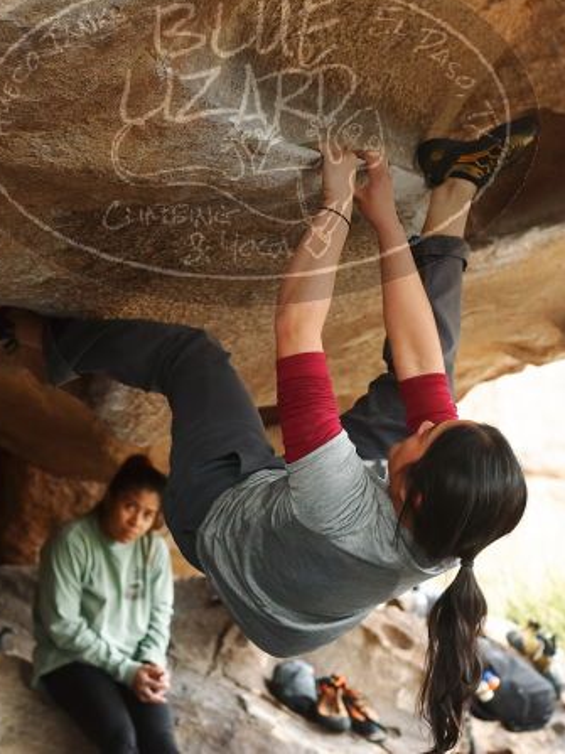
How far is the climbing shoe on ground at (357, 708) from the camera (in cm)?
446.1
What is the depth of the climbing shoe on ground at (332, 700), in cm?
443.8
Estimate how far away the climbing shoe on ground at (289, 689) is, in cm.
450.4
